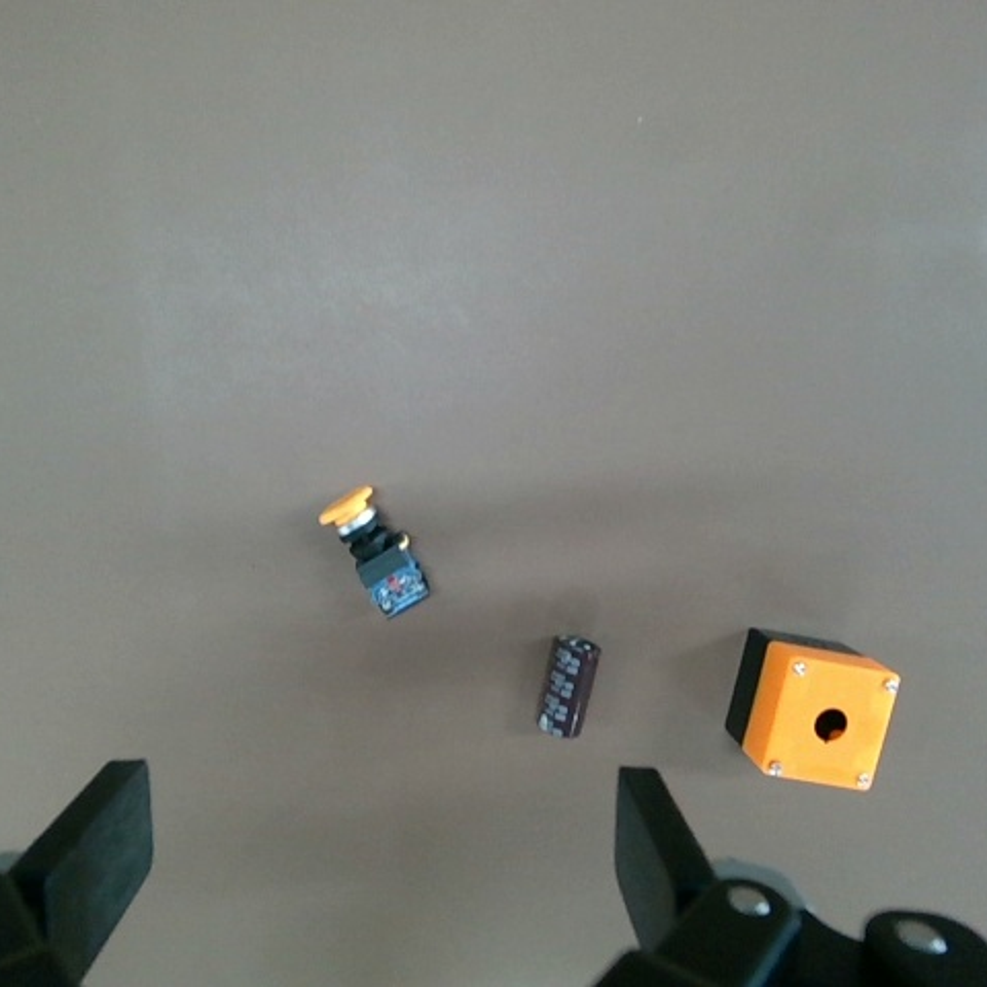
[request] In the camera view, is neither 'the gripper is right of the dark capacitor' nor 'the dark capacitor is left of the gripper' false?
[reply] no
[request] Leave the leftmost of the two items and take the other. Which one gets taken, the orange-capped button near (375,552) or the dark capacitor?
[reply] the dark capacitor
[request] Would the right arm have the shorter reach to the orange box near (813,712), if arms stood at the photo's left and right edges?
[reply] yes
